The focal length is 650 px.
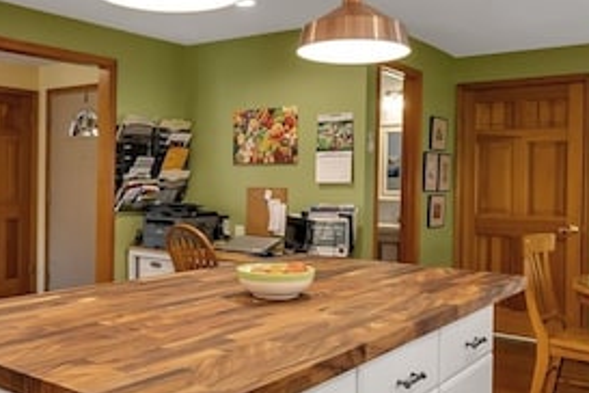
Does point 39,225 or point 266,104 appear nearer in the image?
point 266,104

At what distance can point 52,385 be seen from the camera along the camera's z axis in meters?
1.06

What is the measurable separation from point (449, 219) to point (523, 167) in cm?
71

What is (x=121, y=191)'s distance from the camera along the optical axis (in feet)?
14.6

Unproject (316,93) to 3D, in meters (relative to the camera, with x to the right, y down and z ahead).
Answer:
(0.14, -0.71, 4.48)

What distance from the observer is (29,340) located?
1333 millimetres

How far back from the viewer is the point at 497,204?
5.44 m

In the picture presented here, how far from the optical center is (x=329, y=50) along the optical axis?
2.23 m

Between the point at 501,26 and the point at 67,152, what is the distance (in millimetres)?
3714

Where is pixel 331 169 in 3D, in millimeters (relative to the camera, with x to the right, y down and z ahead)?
(238, -184, 4443)

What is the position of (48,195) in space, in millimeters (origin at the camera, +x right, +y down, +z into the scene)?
(-2285, -9, 5821)

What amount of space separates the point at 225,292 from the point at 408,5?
2.49 meters

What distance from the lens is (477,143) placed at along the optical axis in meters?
5.53

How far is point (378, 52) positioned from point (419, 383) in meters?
1.15

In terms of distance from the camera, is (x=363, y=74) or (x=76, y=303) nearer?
(x=76, y=303)

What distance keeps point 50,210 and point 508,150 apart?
403 centimetres

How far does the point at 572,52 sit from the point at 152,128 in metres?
3.22

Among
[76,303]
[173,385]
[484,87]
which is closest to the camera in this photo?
[173,385]

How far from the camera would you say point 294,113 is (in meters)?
4.57

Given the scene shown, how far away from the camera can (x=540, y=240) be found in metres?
3.41

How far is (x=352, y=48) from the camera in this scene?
7.41 ft

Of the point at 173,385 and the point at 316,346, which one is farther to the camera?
the point at 316,346

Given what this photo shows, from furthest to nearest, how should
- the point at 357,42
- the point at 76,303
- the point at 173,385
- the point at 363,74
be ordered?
1. the point at 363,74
2. the point at 357,42
3. the point at 76,303
4. the point at 173,385
